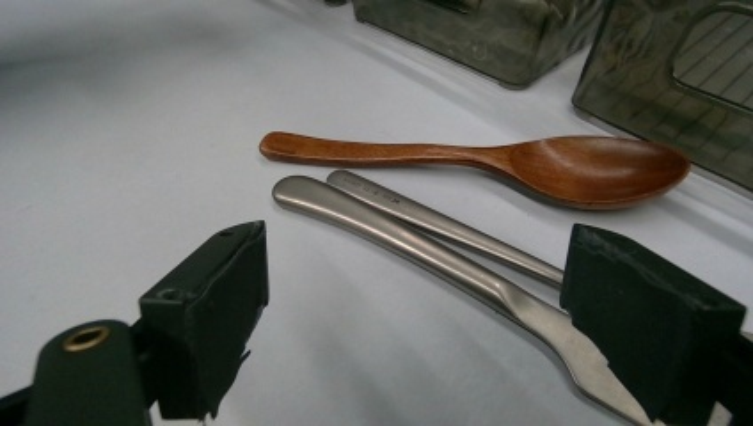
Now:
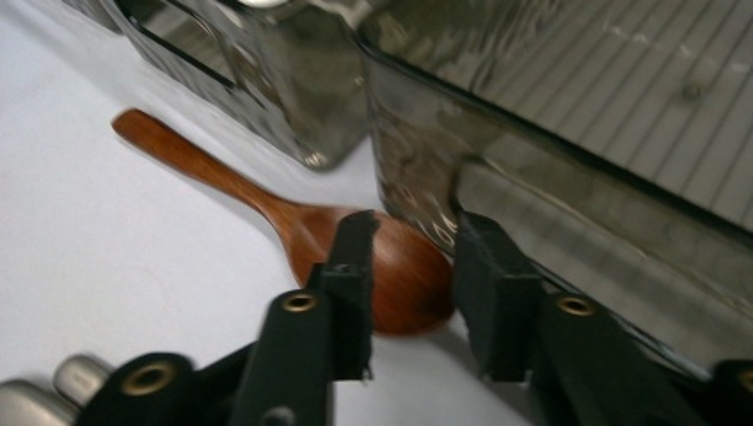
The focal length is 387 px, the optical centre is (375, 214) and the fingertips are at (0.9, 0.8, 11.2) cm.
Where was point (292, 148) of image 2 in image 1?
[494, 66]
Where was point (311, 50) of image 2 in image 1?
out of view
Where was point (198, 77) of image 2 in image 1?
[420, 19]
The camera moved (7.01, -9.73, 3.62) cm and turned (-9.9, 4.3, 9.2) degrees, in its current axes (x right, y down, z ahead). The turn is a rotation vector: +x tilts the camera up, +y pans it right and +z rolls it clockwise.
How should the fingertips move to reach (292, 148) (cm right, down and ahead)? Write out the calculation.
Match in image 1: (494, 66)
Lens distortion: small
Corrected for the turn = (494, 66) rotated by (9.9, -4.3, -9.2) degrees = (440, -30)
Disparity in y = -30 - 148 = -178 px
Pixels from centre = -30 - 214 = -244 px
Depth = (focal length × move down - pixels from centre × move ahead) / disparity = (387 × (-9.73) - (-244) × 3.62) / (-178) = (-3765.51 - (-883.28)) / (-178) = -2882.23 / (-178) = 16.2 cm
Right of the camera = (x - centre x) × depth / focal length = (292 - 375) × 16.2 / 387 = -3.5 cm
Down from the camera = (y - centre y) × depth / focal length = (148 - 214) × 16.2 / 387 = -2.8 cm
Offset = (right, down, depth) - fingertips = (-3.5, -2.8, 16.2) - (0.9, 0.8, 11.2) = (-4.4, -3.6, 5.0) cm
Would the fingertips close on that exact spot? no
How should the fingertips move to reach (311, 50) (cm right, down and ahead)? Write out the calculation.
Match in image 1: out of view, so can't triangulate
Depth by eye ≈ 11.8 cm
Right of the camera = (x - centre x) × depth / focal length = (311 - 375) × 11.8 / 387 = -2.0 cm
Down from the camera = (y - centre y) × depth / focal length = (50 - 214) × 11.8 / 387 = -5.0 cm
Offset = (right, down, depth) - fingertips = (-2.0, -5.0, 11.8) - (0.9, 0.8, 11.2) = (-2.9, -5.8, 0.6) cm
Would the fingertips close on that exact spot? no
